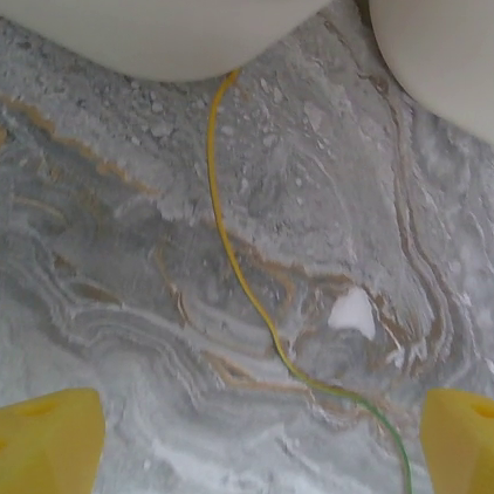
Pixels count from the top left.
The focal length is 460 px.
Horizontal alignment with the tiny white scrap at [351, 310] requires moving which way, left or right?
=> right
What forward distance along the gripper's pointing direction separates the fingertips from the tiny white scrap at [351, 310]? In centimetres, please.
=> 7.8
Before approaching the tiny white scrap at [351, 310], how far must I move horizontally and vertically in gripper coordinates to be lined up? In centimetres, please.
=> right by 3.4, down by 2.7
